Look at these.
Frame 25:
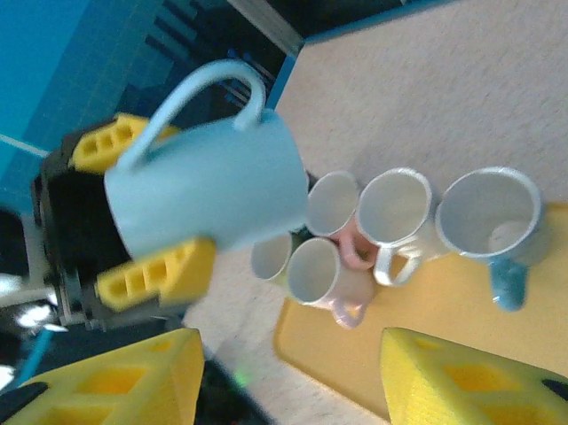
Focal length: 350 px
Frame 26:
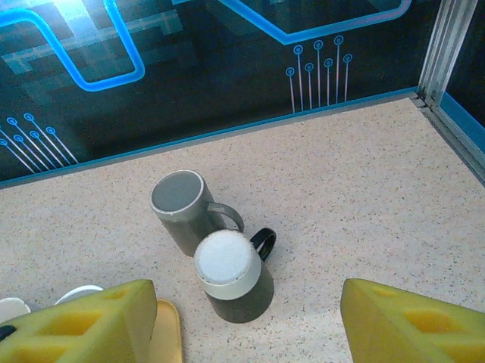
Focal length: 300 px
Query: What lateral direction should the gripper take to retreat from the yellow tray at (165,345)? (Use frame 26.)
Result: Right.
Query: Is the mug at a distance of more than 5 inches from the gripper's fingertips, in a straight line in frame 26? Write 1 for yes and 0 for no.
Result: 1
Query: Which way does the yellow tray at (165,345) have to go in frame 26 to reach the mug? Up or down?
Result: Up.
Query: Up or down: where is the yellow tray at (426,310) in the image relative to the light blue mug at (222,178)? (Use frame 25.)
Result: Down.
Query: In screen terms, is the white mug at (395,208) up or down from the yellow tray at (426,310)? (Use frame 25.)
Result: Up.
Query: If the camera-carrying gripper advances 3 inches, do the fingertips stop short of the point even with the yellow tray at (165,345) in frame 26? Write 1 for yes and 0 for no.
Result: 1
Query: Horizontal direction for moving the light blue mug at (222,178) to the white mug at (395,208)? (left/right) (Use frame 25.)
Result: Right.
